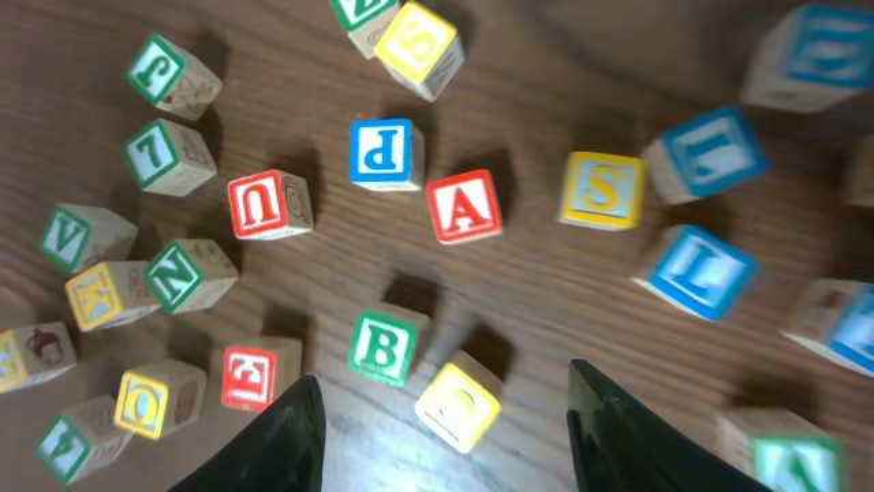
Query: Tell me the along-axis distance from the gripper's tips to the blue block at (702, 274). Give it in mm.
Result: To be level with the blue block at (702, 274), the gripper must still advance 88 mm.
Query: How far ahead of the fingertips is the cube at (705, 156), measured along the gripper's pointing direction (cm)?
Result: Counting only the direction the gripper points, the cube at (705, 156) is ahead of the jaw tips by 10.9 cm.
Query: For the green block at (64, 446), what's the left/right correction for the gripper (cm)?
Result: The left/right gap between the gripper fingers and the green block at (64, 446) measures 20.5 cm left.
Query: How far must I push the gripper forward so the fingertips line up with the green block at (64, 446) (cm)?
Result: The approach depth from the fingertips to the green block at (64, 446) is about 10.2 cm.
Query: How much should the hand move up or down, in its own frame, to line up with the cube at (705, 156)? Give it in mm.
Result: The up/down offset of the cube at (705, 156) from the tool axis, in the gripper's frame, is 29 mm up.
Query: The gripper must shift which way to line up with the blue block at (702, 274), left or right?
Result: In this image, the blue block at (702, 274) sits on the gripper's right.
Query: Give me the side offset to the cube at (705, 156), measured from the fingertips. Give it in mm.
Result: With respect to the gripper tips, the lateral displacement of the cube at (705, 156) is 112 mm right.
